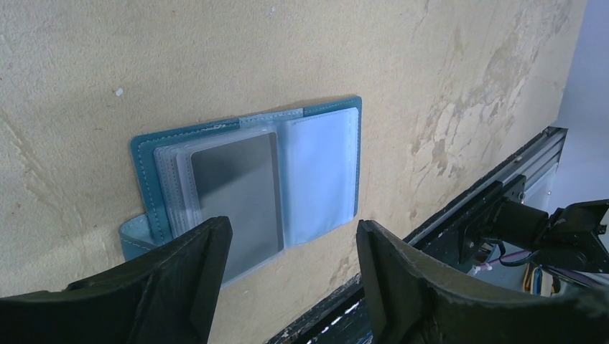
camera-nearest of point (70, 36) and point (296, 241): point (70, 36)
depth of point (147, 312): 2.9 in
point (551, 183) depth: 26.1 in
point (549, 142) / point (551, 183) distance: 5.4 in
proximity winner point (123, 251) vs point (340, 134): point (123, 251)
